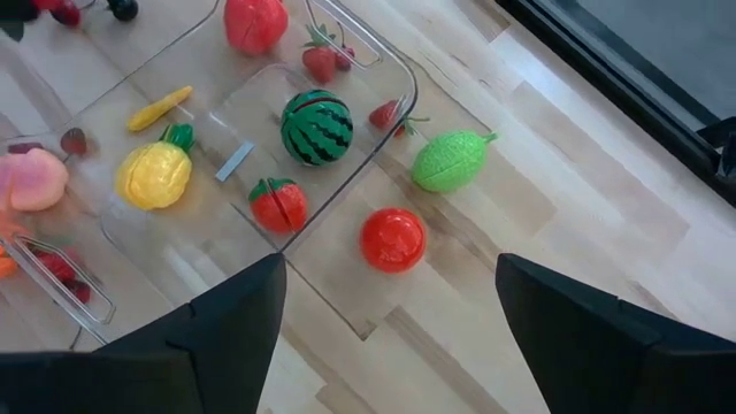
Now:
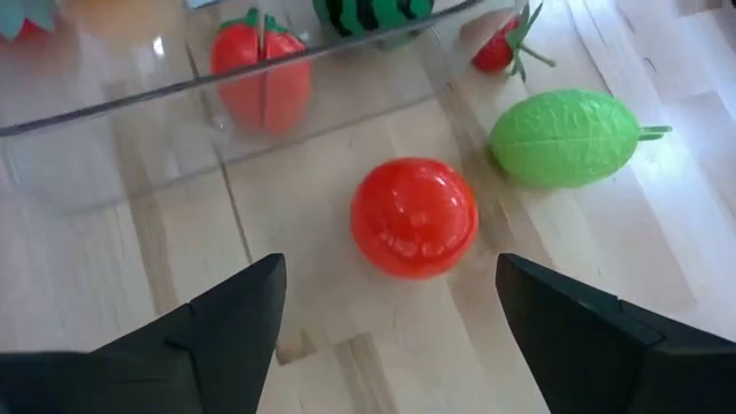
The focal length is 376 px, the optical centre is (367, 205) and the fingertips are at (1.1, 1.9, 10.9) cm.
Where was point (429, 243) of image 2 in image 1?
[407, 249]
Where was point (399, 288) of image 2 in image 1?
[403, 276]
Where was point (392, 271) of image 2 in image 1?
[395, 271]
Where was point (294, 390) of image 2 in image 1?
[376, 350]
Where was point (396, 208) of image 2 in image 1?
[384, 241]
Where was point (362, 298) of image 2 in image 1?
[388, 289]
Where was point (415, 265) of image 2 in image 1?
[405, 262]
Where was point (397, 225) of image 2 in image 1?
[388, 249]
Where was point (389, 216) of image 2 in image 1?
[382, 246]
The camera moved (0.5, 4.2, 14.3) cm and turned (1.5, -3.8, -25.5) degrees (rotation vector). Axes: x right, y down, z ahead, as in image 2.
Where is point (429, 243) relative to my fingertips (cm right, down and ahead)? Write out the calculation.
In image 1: (407, 249)
Lens distortion: small
Without the rotation = (407, 249) rotated by (-1.5, 3.8, 25.5) degrees = (406, 278)
Disparity in y = 278 - 243 = 35 px
Pixels from centre = 278 - 205 = 73 px
Depth = (focal length × move down - pixels from centre × move ahead) / disparity = (376 × 4.2 - 73 × 14.3) / 35 = (1579.2 - 1043.9) / 35 = 535.3 / 35 = 15.3 cm
Right of the camera = (x - centre x) × depth / focal length = (429 - 367) × 15.3 / 376 = 2.5 cm
Down from the camera = (y - centre y) × depth / focal length = (243 - 205) × 15.3 / 376 = 1.5 cm
Offset = (right, down, depth) - fingertips = (2.5, 1.5, 15.3) - (1.1, 1.9, 10.9) = (1.4, -0.4, 4.4) cm
Is that point where the fingertips would close? no
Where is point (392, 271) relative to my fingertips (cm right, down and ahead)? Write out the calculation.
In image 1: (395, 271)
Lens distortion: small
Without the rotation = (395, 271) rotated by (-1.5, 3.8, 25.5) degrees = (386, 292)
Disparity in y = 292 - 271 = 21 px
Pixels from centre = 292 - 205 = 87 px
Depth = (focal length × move down - pixels from centre × move ahead) / disparity = (376 × 4.2 - 87 × 14.3) / 21 = (1579.2 - 1244.1) / 21 = 335.1 / 21 = 16.0 cm
Right of the camera = (x - centre x) × depth / focal length = (392 - 367) × 16.0 / 376 = 1.1 cm
Down from the camera = (y - centre y) × depth / focal length = (271 - 205) × 16.0 / 376 = 2.8 cm
Offset = (right, down, depth) - fingertips = (1.1, 2.8, 16.0) - (1.1, 1.9, 10.9) = (0.0, 0.9, 5.1) cm
Is that point where the fingertips would close? no
